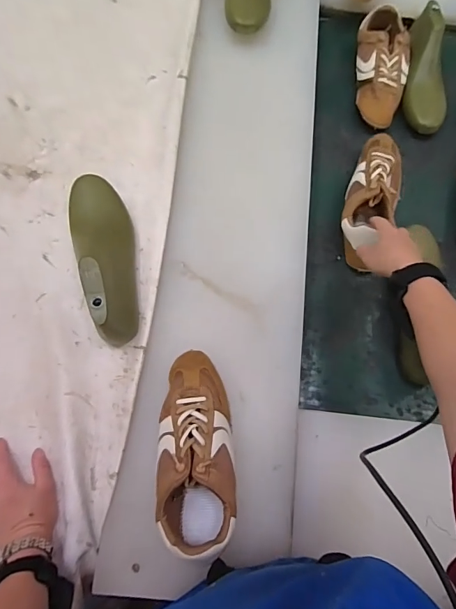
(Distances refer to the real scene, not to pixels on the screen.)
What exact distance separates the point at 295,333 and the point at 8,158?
1.832 ft

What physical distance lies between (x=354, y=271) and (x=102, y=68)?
0.578 meters

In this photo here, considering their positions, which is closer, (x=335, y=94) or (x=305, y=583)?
(x=305, y=583)

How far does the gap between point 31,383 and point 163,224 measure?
0.303 meters

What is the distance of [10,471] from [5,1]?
86.0 centimetres

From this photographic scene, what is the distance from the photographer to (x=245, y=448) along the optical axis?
53.6cm

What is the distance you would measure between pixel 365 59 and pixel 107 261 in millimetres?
646

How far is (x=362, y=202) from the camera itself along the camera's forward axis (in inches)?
25.49

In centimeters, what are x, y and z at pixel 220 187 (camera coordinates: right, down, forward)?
(-1.1, -19.5, 67.4)

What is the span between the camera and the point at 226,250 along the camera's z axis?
2.100ft

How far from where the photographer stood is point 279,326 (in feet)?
1.966

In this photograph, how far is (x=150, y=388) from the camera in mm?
557

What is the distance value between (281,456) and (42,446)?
1.060 ft

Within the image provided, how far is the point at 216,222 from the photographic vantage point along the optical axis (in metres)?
0.654

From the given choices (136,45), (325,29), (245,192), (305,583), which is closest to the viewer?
(305,583)

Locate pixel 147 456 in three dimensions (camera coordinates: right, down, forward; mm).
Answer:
(-108, 204, 529)

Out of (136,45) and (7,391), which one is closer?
(7,391)

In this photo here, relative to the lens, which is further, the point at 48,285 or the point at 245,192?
the point at 245,192

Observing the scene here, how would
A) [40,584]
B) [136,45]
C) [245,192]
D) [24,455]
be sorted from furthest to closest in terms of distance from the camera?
[136,45] → [245,192] → [24,455] → [40,584]

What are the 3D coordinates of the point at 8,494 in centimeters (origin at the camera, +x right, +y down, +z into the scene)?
(-26.5, 23.0, 48.3)

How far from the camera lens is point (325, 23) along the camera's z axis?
2.809 ft

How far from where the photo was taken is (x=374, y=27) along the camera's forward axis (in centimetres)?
78.4

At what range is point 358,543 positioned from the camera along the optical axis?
48.3 cm
